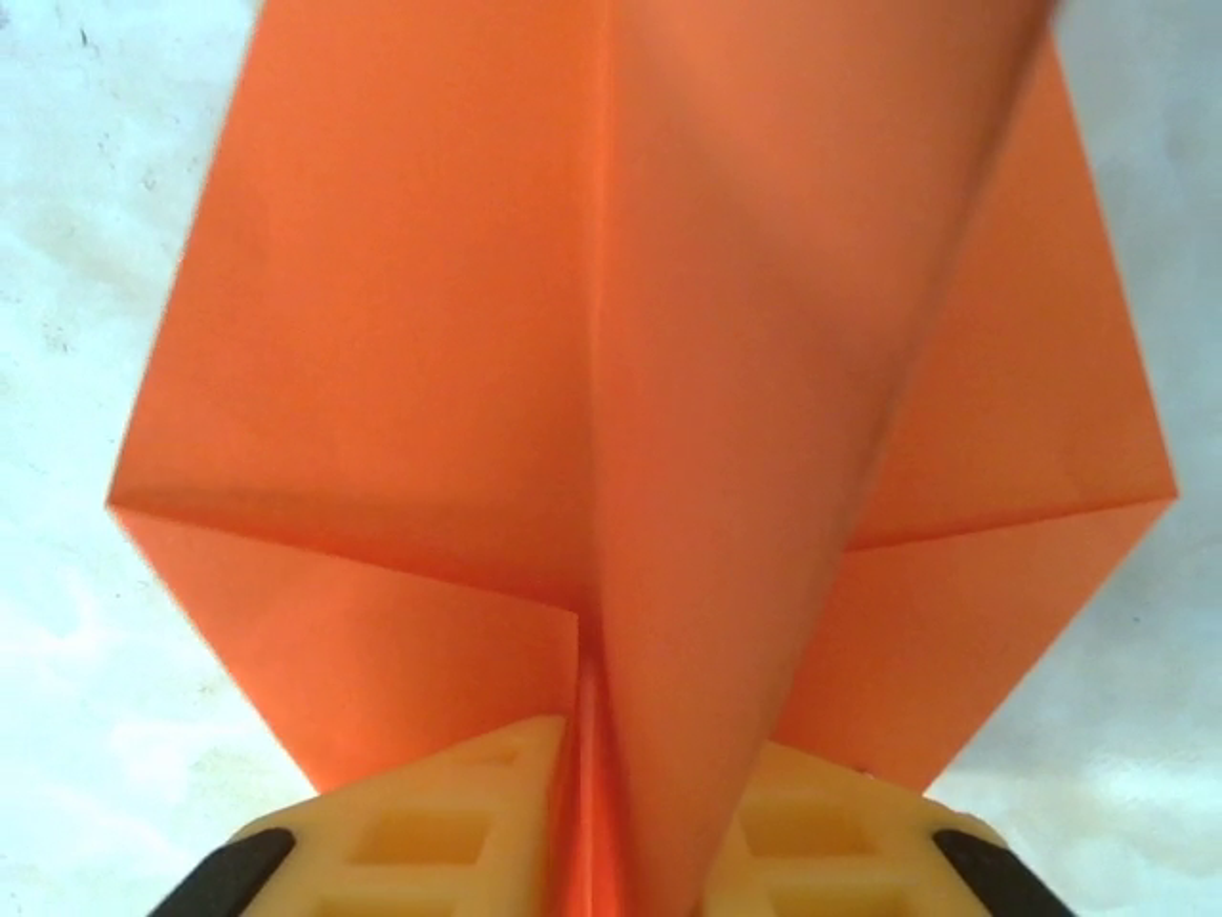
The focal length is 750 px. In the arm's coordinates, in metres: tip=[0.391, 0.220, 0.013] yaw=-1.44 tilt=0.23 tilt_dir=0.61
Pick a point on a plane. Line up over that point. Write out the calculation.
Plane: pixel (440, 344)
Where the gripper would land: (616, 750)
Error right in the picture ≈ -0.021 m
Error up in the picture ≈ 0.049 m
Picture right, in the arm's axes = (cos(yaw), sin(yaw)) = (cos(-1.44), sin(-1.44)) = (0.130, -0.991)
Picture up, in the arm's axes = (-sin(yaw), cos(yaw)) = (0.991, 0.130)
Move = error right × picture right + error up × picture up = -0.021 × (0.130, -0.991) + 0.049 × (0.991, 0.130) = (0.046, 0.027) m
New position = tip + move = (0.391, 0.220) + (0.046, 0.027) = (0.437, 0.247) m
Distance to move = √(0.046² + 0.027²) = 0.053 m
Already lined up (within 0.02 m)? 0.053 ≥ 0.02, so no
